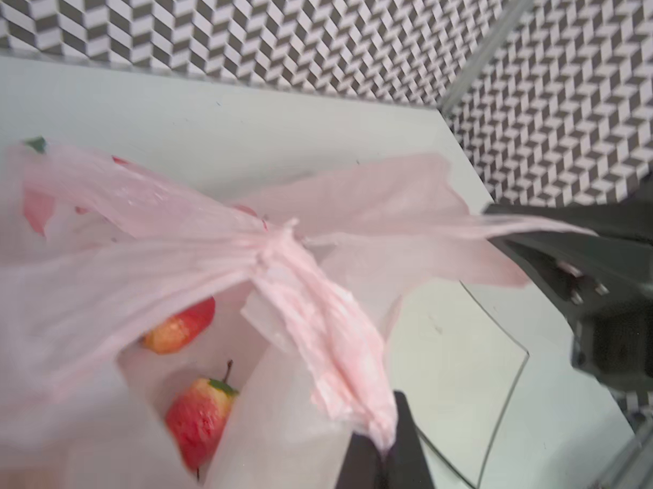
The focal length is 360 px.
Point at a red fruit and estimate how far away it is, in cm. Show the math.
Position in the image: (200, 410)
Endpoints: (181, 394), (221, 436)
Apparent size = √((221 - 181)² + (436 - 394)²) = 58 px
Real size ≈ 4.6 cm
Depth = focal length · real size / apparent size = 360 · 4.6 / 58 = 28.6 cm
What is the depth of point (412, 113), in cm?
84.2
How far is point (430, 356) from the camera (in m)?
0.479
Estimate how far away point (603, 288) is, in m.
0.177
